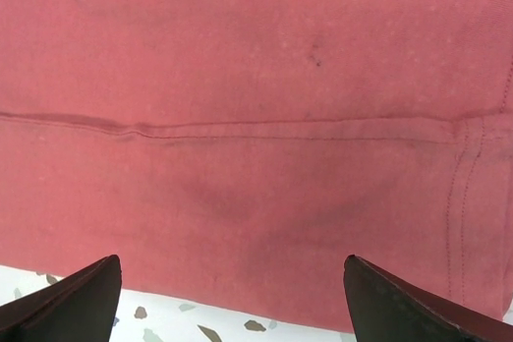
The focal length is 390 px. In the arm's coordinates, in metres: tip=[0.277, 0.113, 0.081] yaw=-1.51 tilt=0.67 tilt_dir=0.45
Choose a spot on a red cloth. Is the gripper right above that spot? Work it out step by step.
Red cloth: pixel (234, 204)
Spot straight below the gripper: (268, 218)
Error right in the picture ≈ -0.020 m
Error up in the picture ≈ 0.006 m
Picture right, in the arm's axes = (cos(yaw), sin(yaw)) = (cos(-1.51), sin(-1.51)) = (0.061, -0.998)
Picture up, in the arm's axes = (-sin(yaw), cos(yaw)) = (0.998, 0.061)
Move = error right · picture right + error up · picture up = -0.020 · (0.061, -0.998) + 0.006 · (0.998, 0.061) = (0.005, 0.020) m
New position = tip + move = (0.277, 0.113) + (0.005, 0.020) = (0.282, 0.133) m
Distance to move = √(0.005² + 0.020²) = 0.021 m
Lined up (within 0.02 m)? 0.021 ≥ 0.02, so no
